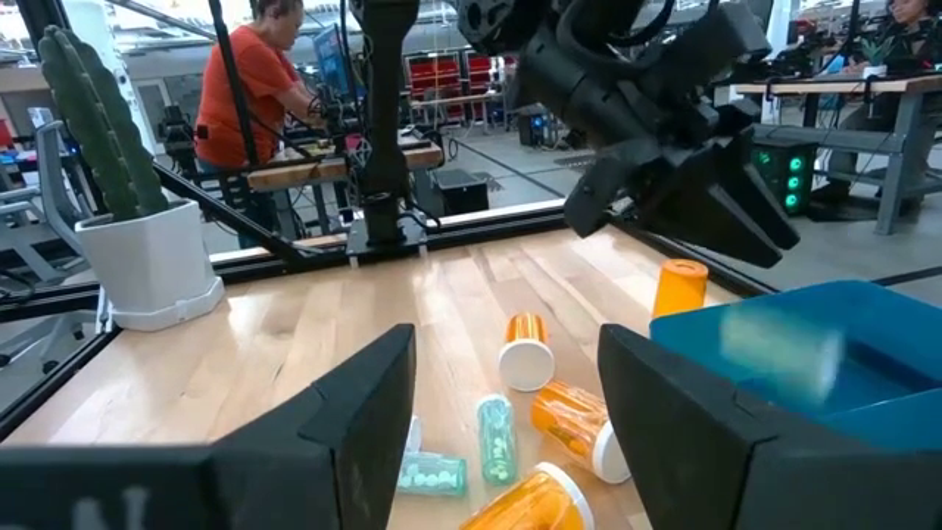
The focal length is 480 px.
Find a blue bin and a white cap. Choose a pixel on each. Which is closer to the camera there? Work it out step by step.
Blue bin: pixel (880, 407), depth: about 24.3 cm
White cap: pixel (524, 359), depth: about 39.2 cm
Comparison: 24.3 < 39.2
Answer: blue bin
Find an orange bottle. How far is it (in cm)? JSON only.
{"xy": [567, 410], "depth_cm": 32.1}
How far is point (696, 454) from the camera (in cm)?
6.8
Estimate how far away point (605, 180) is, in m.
0.250
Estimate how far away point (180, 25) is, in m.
4.113
